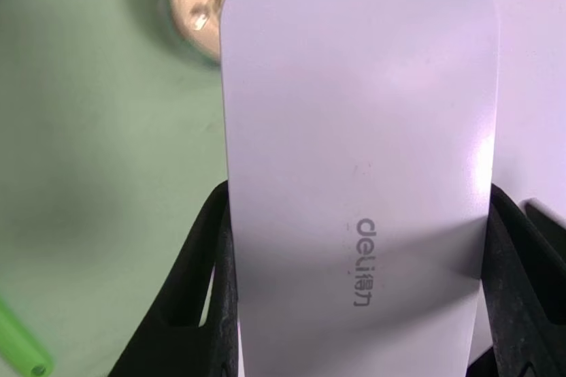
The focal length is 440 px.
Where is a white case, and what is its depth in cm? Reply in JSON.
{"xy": [356, 163], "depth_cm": 9.6}
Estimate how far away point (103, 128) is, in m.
0.238
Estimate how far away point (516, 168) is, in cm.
42.6
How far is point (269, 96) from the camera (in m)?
0.092
